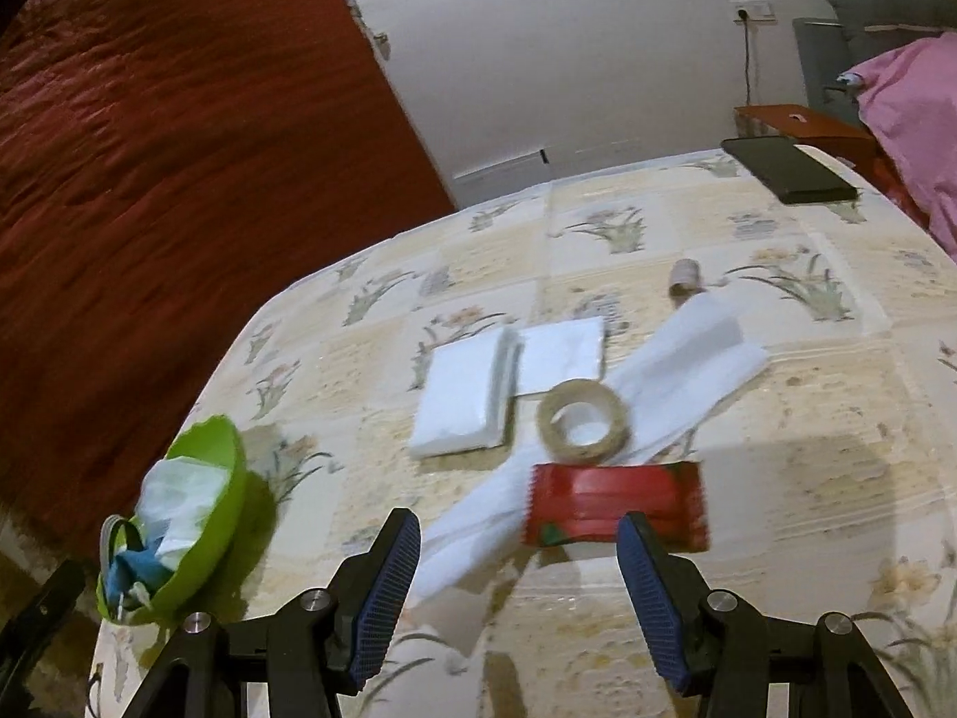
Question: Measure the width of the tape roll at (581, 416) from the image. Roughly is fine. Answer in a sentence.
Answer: To grasp the tape roll at (581, 416), the gripper must open about 4 cm.

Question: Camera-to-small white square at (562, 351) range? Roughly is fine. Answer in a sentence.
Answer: From the look of it, the small white square at (562, 351) is 22 cm from the camera.

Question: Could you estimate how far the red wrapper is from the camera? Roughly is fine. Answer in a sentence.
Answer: The z-distance from the camera to the red wrapper is 16 cm.

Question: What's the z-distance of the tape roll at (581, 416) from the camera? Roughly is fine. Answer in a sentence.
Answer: The tape roll at (581, 416) appears at a camera distance of 19 cm.

